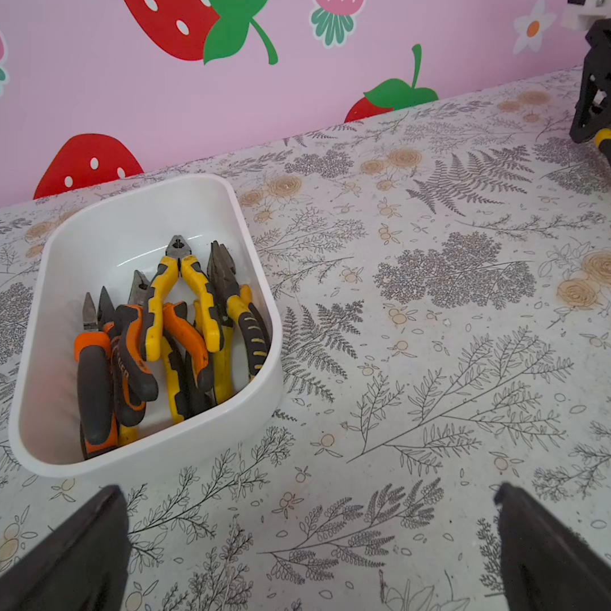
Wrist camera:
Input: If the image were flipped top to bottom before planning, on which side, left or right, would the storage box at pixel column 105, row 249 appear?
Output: Left
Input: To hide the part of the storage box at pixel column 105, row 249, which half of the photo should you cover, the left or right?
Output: Left
